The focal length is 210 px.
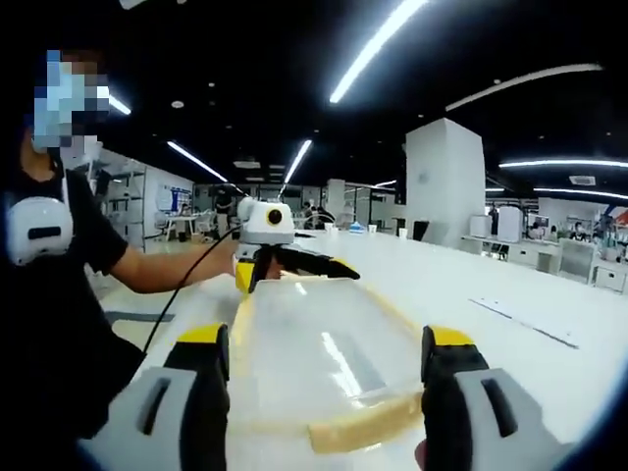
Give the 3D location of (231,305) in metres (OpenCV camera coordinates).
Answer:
(-0.164, 0.116, 0.319)

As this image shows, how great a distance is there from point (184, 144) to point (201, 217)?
2.19 metres

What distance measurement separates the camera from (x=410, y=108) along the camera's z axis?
2547 millimetres

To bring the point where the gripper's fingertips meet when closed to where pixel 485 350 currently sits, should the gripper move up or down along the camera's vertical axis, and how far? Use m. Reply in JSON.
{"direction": "down", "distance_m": 0.096}

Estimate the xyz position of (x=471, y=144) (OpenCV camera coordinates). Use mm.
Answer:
(2426, -1567, 2548)

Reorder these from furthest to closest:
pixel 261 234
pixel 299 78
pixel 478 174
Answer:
1. pixel 478 174
2. pixel 299 78
3. pixel 261 234

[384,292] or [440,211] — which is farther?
[440,211]

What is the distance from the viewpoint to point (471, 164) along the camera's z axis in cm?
256.1

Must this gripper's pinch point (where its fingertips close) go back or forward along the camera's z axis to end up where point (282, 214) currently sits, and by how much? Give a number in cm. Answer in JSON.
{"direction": "forward", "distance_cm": 17.1}

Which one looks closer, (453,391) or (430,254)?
(453,391)

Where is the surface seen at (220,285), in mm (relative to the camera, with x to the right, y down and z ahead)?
(-233, 102, 409)

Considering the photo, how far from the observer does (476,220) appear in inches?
84.17

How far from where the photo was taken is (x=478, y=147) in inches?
102.08

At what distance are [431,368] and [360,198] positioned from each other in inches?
227.24

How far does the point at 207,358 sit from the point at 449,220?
3052 millimetres

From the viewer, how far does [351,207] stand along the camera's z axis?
574.4 cm

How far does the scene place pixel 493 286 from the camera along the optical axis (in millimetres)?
429

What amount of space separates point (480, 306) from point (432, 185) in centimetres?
301.7

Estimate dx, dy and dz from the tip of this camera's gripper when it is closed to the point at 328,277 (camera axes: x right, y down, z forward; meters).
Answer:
(-0.008, -0.003, 0.150)

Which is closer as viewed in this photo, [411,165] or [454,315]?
[454,315]

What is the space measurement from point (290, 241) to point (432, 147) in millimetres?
3344

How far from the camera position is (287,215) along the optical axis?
303 millimetres

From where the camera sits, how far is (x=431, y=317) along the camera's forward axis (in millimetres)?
303

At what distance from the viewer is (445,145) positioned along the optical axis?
247.8 cm

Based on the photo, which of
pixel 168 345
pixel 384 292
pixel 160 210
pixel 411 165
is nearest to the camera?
pixel 168 345

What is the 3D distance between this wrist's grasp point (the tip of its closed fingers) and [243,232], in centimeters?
21.8

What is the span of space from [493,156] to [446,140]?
2.08 m
